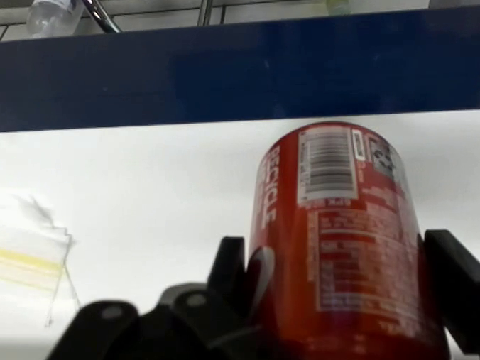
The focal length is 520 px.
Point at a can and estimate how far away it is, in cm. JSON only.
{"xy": [338, 276], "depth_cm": 12.9}
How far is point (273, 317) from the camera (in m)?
0.129
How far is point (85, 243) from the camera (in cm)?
30.8
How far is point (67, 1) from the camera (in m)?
0.808
